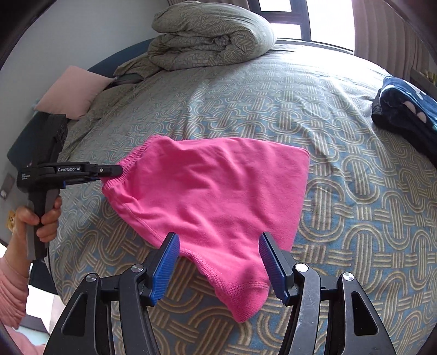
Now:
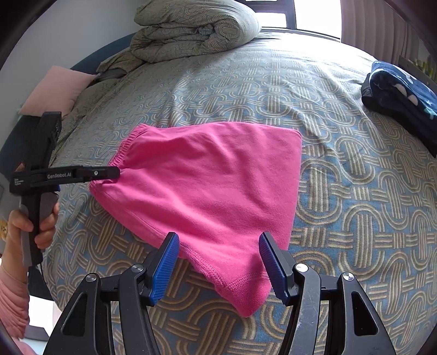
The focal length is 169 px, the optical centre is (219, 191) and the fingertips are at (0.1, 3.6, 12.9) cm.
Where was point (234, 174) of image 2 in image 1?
[242, 190]
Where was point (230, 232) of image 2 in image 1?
[234, 243]
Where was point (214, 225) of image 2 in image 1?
[220, 236]
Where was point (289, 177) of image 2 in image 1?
[294, 195]
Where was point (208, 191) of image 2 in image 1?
[217, 204]
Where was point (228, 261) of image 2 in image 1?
[230, 268]
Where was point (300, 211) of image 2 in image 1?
[302, 229]
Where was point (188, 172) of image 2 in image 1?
[199, 184]
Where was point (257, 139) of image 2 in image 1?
[266, 157]
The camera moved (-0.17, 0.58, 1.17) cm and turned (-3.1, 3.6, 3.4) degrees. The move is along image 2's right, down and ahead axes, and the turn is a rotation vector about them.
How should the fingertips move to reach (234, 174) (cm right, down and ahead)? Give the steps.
In image 1: (242, 190)
Lens distortion: small
Corrected for the turn = (242, 190) rotated by (3.1, -3.6, -3.4) degrees = (231, 180)
Disparity in y = 180 - 174 = 6 px, too small to triangulate
Depth by eye ≈ 17.4 cm
Right of the camera = (x - centre x) × depth / focal length = (234 - 219) × 17.4 / 169 = 1.5 cm
Down from the camera = (y - centre y) × depth / focal length = (174 - 191) × 17.4 / 169 = -1.8 cm
Offset = (right, down, depth) - fingertips = (1.5, -1.8, 17.4) - (0.1, 3.6, 12.9) = (1.4, -5.4, 4.5) cm
Between the fingers? no
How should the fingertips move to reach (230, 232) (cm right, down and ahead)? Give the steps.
In image 1: (234, 243)
Lens distortion: small
Corrected for the turn = (234, 243) rotated by (3.1, -3.6, -3.4) degrees = (226, 232)
Disparity in x = 226 - 230 = -4 px, too small to triangulate
Depth by eye ≈ 14.4 cm
Right of the camera = (x - centre x) × depth / focal length = (230 - 219) × 14.4 / 169 = 0.9 cm
Down from the camera = (y - centre y) × depth / focal length = (232 - 191) × 14.4 / 169 = 3.5 cm
Offset = (right, down, depth) - fingertips = (0.9, 3.5, 14.4) - (0.1, 3.6, 12.9) = (0.8, -0.1, 1.5) cm
Between the fingers? maybe
